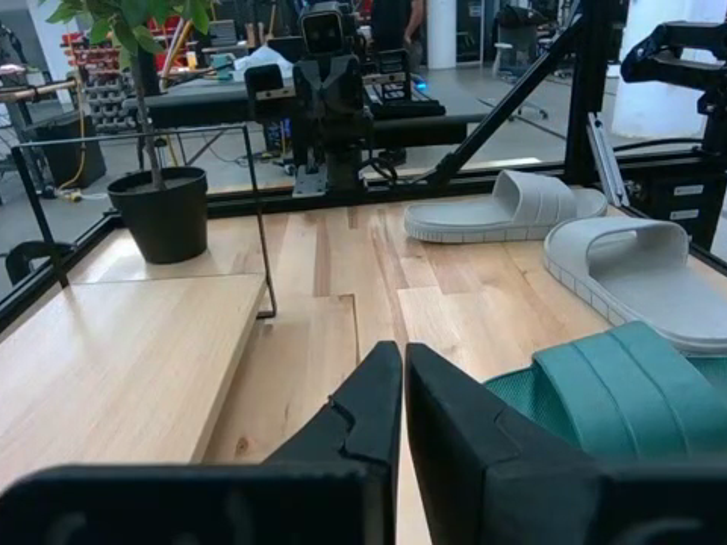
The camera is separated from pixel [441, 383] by 8 cm.
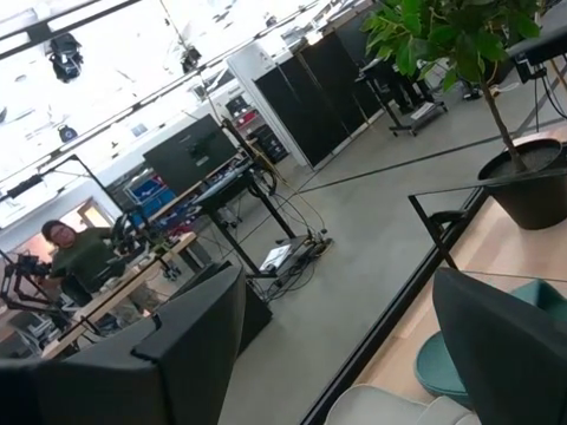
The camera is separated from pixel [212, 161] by 327 cm.
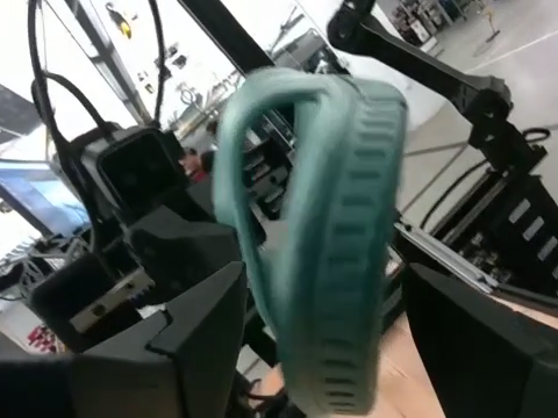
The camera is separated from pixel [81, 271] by 21 cm.
